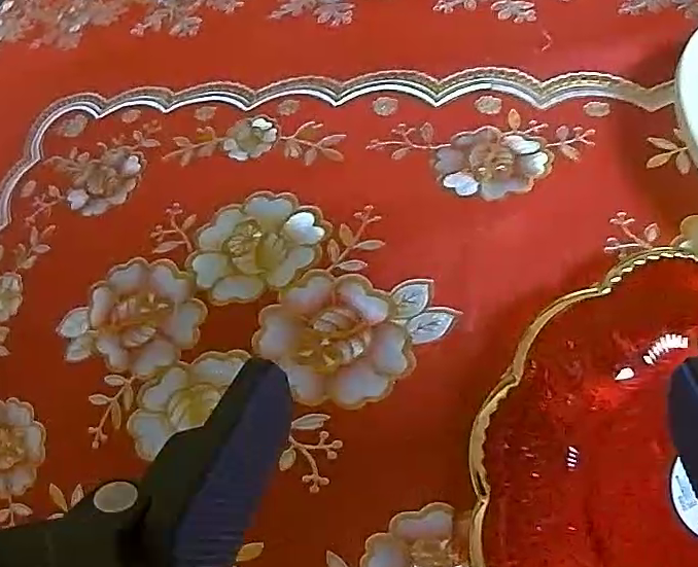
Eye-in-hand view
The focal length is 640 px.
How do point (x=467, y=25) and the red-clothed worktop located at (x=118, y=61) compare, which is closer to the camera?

point (x=467, y=25)

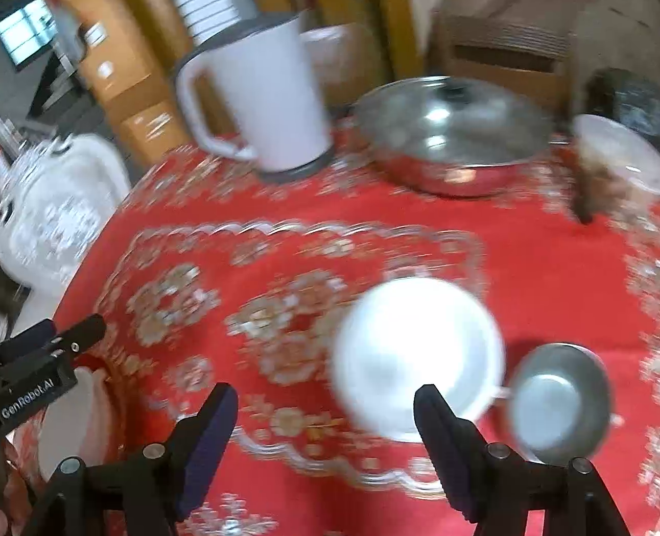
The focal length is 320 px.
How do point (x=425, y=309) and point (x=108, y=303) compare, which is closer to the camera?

point (x=425, y=309)

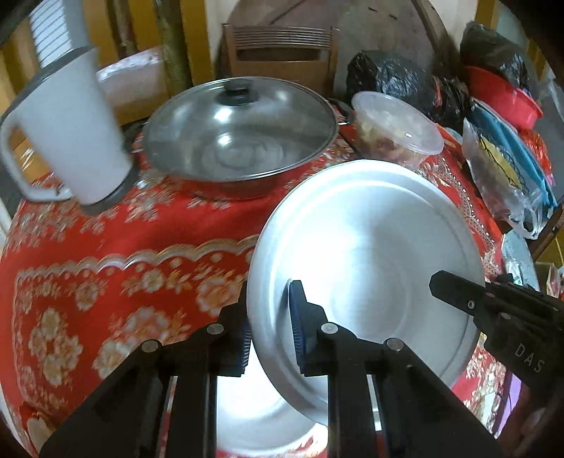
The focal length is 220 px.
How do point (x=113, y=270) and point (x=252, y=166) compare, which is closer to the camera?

point (x=113, y=270)

